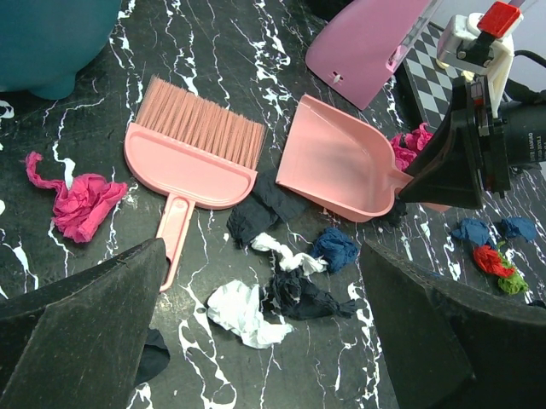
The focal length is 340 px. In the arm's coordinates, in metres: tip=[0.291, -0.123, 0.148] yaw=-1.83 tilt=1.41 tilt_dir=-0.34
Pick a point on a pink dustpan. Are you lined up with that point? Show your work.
Pink dustpan: at (338, 159)
Spot straight below the gripper: (184, 307)
Offset right in the image: about 0.155 m
Offset up in the image: about 0.185 m
Image right, in the arm's axes = (cos(yaw), sin(yaw)) = (cos(-1.83), sin(-1.83)) = (-0.256, -0.967)
Image up, in the arm's axes = (-sin(yaw), cos(yaw)) = (0.967, -0.256)
Move = offset right * image right + offset up * image up = 0.155 * (-0.256, -0.967) + 0.185 * (0.967, -0.256) = (0.139, -0.197) m
Goal = tip + move = (0.291, -0.123) + (0.139, -0.197) = (0.430, -0.320) m
Distance to move = sqrt(0.139^2 + (-0.197)^2) = 0.241 m
Lined up (within 0.02 m)? 0.241 >= 0.02, so no
